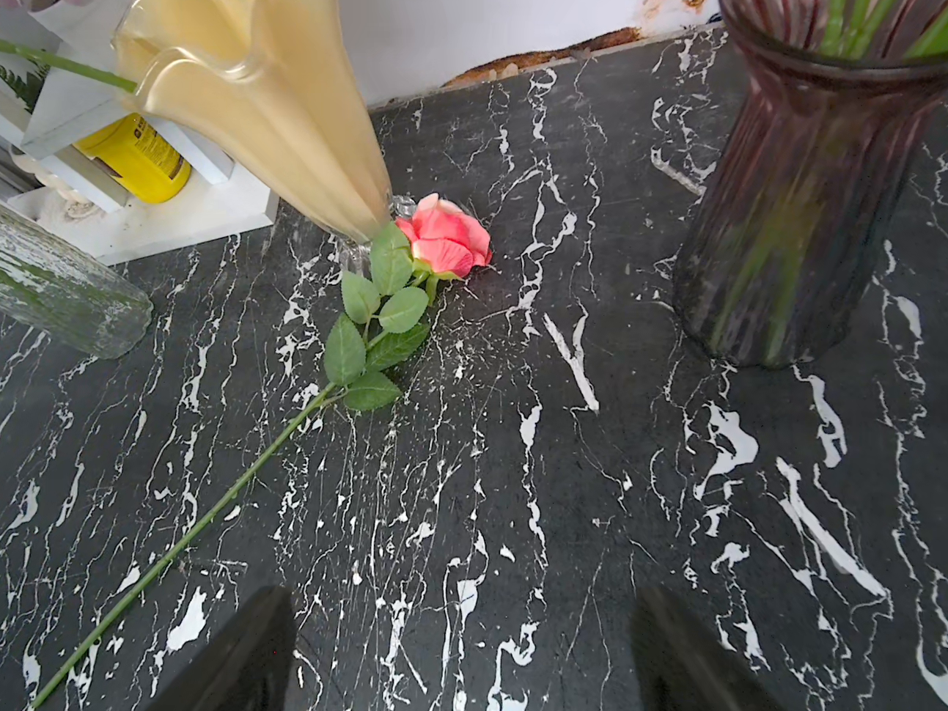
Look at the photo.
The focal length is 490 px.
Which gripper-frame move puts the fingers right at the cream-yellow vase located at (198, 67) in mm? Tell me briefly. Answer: Approximately 140 mm left, 87 mm up and 214 mm forward.
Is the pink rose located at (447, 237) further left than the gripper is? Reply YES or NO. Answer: YES
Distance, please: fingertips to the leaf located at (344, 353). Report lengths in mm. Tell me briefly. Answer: Estimated at 318 mm.
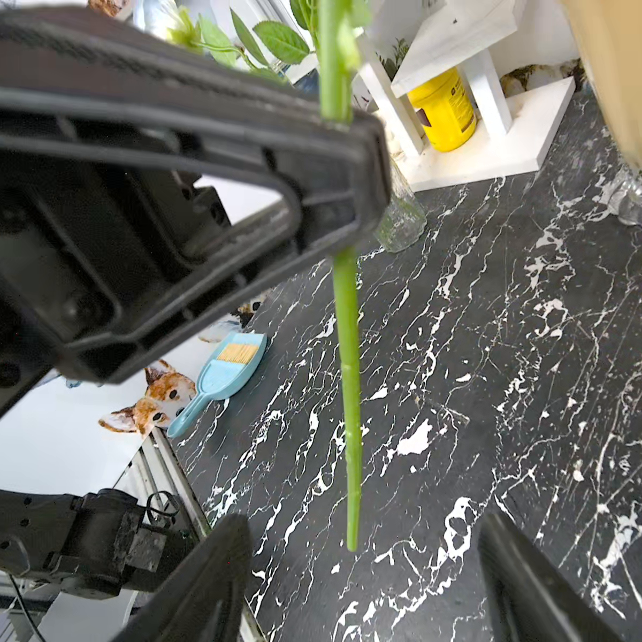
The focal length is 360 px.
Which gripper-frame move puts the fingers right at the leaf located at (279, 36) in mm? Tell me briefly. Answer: Approximately 91 mm left, 166 mm up and 364 mm forward.
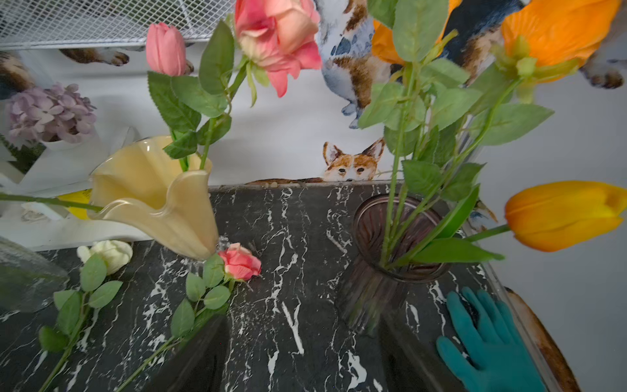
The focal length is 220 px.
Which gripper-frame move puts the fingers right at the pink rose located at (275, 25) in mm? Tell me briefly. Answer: Approximately 24 mm left, 117 mm up and 108 mm forward.
